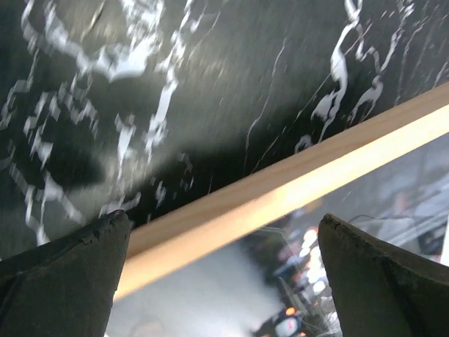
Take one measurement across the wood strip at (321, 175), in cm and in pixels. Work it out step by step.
Physical size: about 2.7 cm
Opposite edges: (308, 149), (329, 191)
Apparent size = sqrt((329 - 308)^2 + (191 - 149)^2) = 47 px
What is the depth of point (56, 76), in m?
0.135
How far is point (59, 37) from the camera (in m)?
0.130
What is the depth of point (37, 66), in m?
0.130
